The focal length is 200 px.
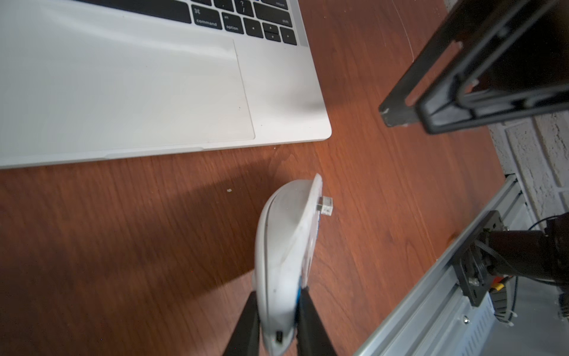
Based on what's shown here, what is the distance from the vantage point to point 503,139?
19.43 inches

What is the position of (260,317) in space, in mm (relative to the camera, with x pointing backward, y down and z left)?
(-73, 46, 7)

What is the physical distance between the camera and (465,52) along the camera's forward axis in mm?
78

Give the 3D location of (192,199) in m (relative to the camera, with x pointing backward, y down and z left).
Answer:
(-0.139, 0.011, 0.061)

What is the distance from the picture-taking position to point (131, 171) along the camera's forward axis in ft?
0.41

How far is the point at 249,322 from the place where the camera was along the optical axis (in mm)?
66

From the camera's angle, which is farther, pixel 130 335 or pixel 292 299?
pixel 130 335

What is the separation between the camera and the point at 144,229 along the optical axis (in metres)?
0.12

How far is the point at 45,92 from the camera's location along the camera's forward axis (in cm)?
10.8

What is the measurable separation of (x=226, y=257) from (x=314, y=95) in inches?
6.34

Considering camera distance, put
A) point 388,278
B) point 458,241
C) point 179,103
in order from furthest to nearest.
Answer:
point 458,241
point 388,278
point 179,103

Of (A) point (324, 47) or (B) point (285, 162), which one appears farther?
(A) point (324, 47)

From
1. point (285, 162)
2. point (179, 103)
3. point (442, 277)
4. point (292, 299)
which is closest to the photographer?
point (292, 299)

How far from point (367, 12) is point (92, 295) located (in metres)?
0.42

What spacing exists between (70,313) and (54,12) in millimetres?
158

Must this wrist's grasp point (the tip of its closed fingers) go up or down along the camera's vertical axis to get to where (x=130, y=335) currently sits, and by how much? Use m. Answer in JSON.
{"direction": "down", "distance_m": 0.030}

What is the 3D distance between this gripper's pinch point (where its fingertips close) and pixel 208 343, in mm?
74

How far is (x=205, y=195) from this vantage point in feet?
0.47

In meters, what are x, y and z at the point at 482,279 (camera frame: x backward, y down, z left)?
(-0.292, 0.132, -0.298)

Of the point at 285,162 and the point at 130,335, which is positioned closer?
the point at 130,335

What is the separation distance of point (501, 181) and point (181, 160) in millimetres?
635

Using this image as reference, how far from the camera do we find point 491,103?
78mm

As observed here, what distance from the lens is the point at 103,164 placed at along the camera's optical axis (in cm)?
11.9

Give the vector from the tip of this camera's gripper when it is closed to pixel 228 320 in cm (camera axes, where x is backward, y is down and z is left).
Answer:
(-4.2, 3.8, 3.5)

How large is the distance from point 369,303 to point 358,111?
20.1 cm

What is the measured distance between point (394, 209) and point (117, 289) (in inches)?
10.57

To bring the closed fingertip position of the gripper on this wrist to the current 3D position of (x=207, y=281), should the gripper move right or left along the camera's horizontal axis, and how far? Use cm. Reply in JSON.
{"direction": "left", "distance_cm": 4.9}
